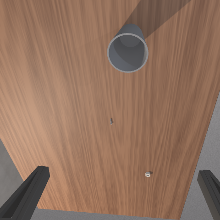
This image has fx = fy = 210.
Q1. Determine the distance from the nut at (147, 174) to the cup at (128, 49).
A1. 17.8 inches

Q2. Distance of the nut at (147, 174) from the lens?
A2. 27.9 inches

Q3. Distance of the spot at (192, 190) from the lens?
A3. 87.7 inches

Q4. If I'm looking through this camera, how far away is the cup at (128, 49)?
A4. 17.3 inches

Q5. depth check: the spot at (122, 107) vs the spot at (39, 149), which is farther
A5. the spot at (39, 149)

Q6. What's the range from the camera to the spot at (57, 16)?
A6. 17.1 inches

